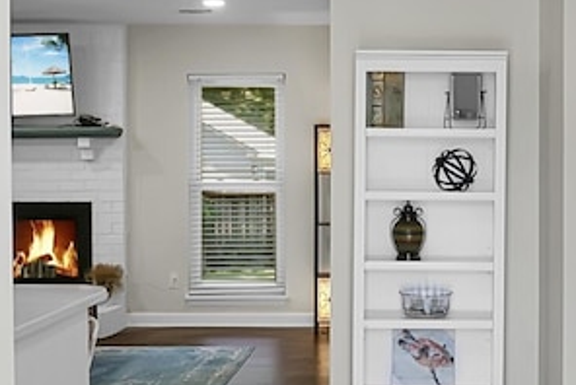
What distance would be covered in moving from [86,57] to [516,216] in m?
4.59

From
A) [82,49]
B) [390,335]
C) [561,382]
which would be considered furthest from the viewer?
[82,49]

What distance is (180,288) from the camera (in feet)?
28.8

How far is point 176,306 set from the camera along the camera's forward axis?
8.79m

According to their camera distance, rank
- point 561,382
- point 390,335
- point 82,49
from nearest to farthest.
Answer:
1. point 561,382
2. point 390,335
3. point 82,49

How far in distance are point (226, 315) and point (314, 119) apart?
1.86 metres

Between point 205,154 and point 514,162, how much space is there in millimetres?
4063

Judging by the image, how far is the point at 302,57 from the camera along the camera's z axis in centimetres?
863

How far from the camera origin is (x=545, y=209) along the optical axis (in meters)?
5.05

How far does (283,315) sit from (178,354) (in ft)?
5.06

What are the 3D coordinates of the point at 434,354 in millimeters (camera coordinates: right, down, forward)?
(783, 867, 5275)

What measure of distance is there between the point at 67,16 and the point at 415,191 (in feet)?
13.7

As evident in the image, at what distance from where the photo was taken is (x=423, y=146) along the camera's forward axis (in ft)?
17.3

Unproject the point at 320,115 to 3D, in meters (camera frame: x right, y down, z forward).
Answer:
(0.28, -0.66, 8.66)

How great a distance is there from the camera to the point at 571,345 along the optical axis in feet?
14.6

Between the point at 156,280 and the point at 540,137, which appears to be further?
the point at 156,280

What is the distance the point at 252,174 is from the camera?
8821 mm

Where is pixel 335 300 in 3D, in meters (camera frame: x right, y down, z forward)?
(0.26, 0.58, 5.36)

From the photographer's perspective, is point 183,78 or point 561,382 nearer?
point 561,382

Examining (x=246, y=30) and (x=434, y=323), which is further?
(x=246, y=30)

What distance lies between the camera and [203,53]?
28.6ft

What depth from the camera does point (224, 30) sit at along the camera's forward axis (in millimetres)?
8686

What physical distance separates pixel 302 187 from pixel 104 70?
1924 mm
